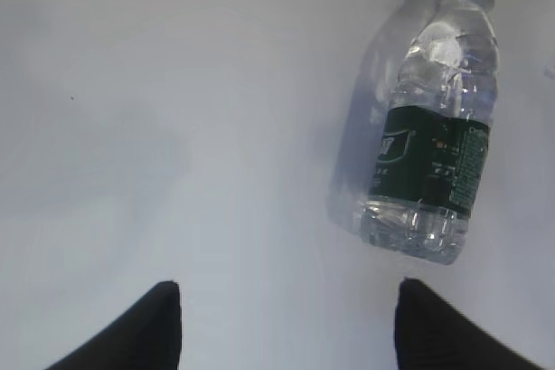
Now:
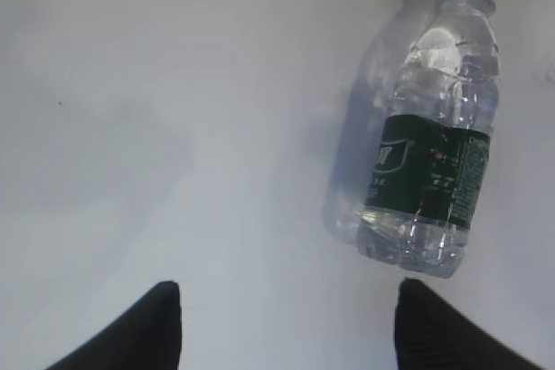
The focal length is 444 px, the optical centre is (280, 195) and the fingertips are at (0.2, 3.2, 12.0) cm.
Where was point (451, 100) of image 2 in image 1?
[451, 91]
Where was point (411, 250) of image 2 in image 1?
[414, 237]
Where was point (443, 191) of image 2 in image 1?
[444, 179]
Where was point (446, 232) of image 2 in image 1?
[448, 219]
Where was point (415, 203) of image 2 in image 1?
[417, 191]
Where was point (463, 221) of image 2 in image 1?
[464, 208]
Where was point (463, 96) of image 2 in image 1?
[463, 87]
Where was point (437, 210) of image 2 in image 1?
[438, 198]
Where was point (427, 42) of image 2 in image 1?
[427, 37]
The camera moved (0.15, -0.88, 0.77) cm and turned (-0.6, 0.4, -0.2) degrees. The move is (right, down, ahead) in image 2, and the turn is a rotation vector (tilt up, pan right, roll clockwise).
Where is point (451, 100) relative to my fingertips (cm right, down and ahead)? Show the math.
Same point in image 1: (451, 91)
Lens distortion: small
Corrected for the turn = (451, 91) rotated by (0.6, -0.4, 0.2) degrees = (448, 87)
Parallax in y = 87 - 100 = -13 px
Pixels from centre = 87 - 195 = -108 px
Depth = (focal length * move down - pixels from centre * move ahead) / parallax = (444 * (-0.88) - (-108) * 0.77) / (-13) = (-390.72 - (-83.16)) / (-13) = -307.56 / (-13) = 23.7 cm
Right of the camera = (x - centre x) * depth / focal length = (451 - 280) * 23.7 / 444 = 9.1 cm
Down from the camera = (y - centre y) * depth / focal length = (100 - 195) * 23.7 / 444 = -5.1 cm
From the fingertips = (right, down, depth) - fingertips = (9.1, -5.1, 23.7) - (0.2, 3.2, 12.0) = (8.9, -8.3, 11.7) cm
Would the fingertips close on that exact spot? no
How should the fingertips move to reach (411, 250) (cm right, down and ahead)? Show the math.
Same point in image 1: (414, 237)
Lens distortion: small
Corrected for the turn = (414, 237) rotated by (0.6, -0.4, 0.2) degrees = (410, 233)
Parallax in y = 233 - 250 = -17 px
Pixels from centre = 233 - 195 = 38 px
Depth = (focal length * move down - pixels from centre * move ahead) / parallax = (444 * (-0.88) - 38 * 0.77) / (-17) = (-390.72 - 29.26) / (-17) = -419.98 / (-17) = 24.7 cm
Right of the camera = (x - centre x) * depth / focal length = (411 - 280) * 24.7 / 444 = 7.3 cm
Down from the camera = (y - centre y) * depth / focal length = (250 - 195) * 24.7 / 444 = 3.1 cm
From the fingertips = (right, down, depth) - fingertips = (7.3, 3.1, 24.7) - (0.2, 3.2, 12.0) = (7.1, -0.1, 12.7) cm
Would the fingertips close on that exact spot? no
